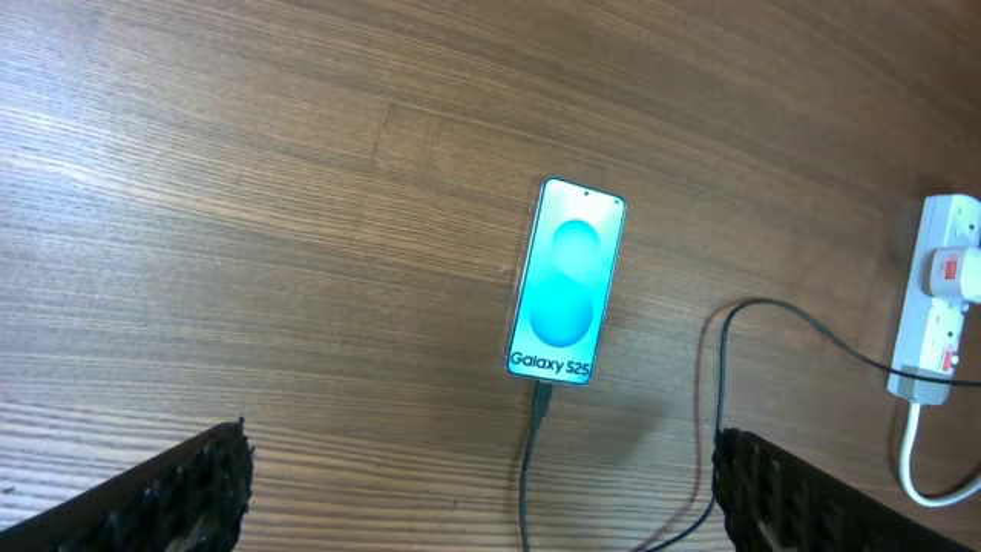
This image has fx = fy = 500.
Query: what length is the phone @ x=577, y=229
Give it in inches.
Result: 5.7 inches
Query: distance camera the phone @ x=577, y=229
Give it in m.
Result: 0.369 meters
